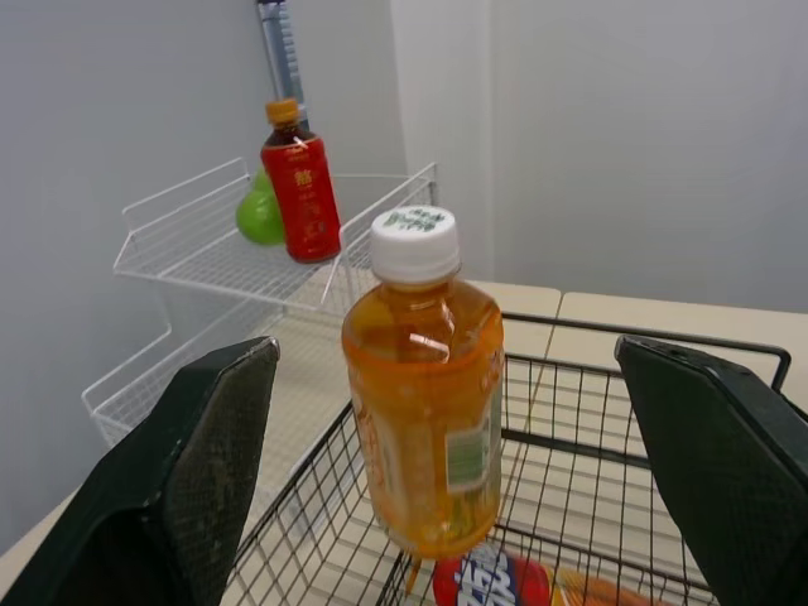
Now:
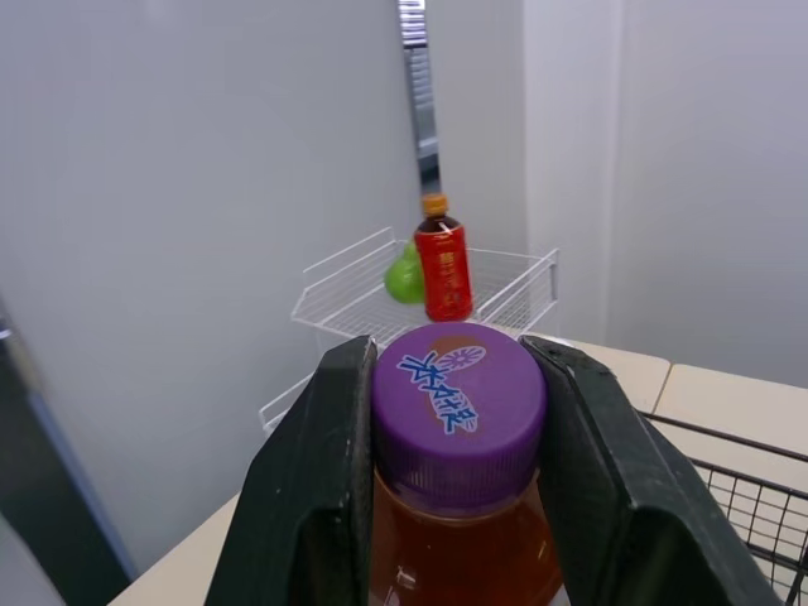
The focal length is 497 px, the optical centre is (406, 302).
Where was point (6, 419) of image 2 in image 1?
out of view
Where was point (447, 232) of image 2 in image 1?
[301, 145]
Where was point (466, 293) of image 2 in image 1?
[333, 221]
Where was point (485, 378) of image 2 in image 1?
moved
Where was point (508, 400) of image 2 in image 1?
moved
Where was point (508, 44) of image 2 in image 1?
out of view
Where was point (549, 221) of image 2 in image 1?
[428, 152]
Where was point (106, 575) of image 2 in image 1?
out of view
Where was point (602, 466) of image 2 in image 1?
on the gripper
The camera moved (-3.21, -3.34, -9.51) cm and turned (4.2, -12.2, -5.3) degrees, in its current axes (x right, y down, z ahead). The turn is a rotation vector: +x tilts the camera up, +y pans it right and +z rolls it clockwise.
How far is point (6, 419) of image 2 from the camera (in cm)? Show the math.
Same point in image 1: out of view, so can't triangulate
Estimated depth ≈ 53.1 cm
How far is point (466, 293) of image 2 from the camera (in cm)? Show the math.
Same point in image 1: (333, 221)
Lens distortion: small
With the camera's turn undone = (333, 221) rotated by (-4.2, 12.2, 5.3) degrees = (445, 257)
Disparity in y = 257 - 293 = -36 px
Pixels from centre = 257 - 302 = -45 px
Depth = (focal length * move down - pixels from centre * move ahead) / disparity = (497 * (-3.34) - (-45) * (-9.51)) / (-36) = (-1659.98 - 427.95) / (-36) = -2087.93 / (-36) = 58.0 cm
